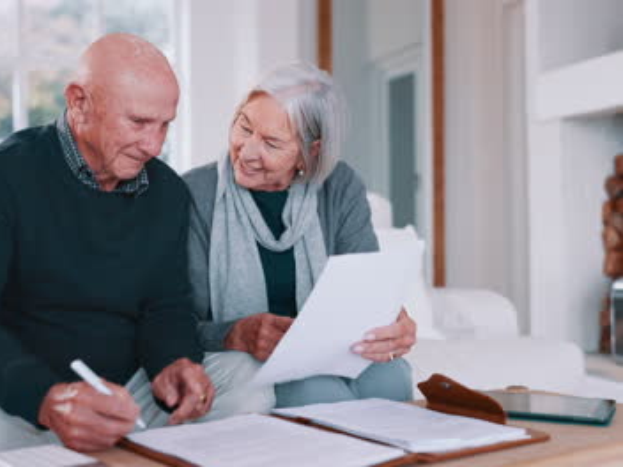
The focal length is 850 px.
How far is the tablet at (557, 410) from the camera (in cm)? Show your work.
Edge pixels: (485, 394), (615, 406)
Physical size ≈ 19.4 cm
Size in pixels = √((615 − 485)² + (406 − 394)²) = 131 px
Depth = focal length × physical size / size in pixels = 850 × 19.4 / 131 = 125.9 cm
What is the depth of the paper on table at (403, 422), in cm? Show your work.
Edge pixels: (274, 411), (529, 436)
Physical size ≈ 33.0 cm
Size in pixels = √((529 − 274)² + (436 − 411)²) = 256 px
Depth = focal length × physical size / size in pixels = 850 × 33.0 / 256 = 109.6 cm
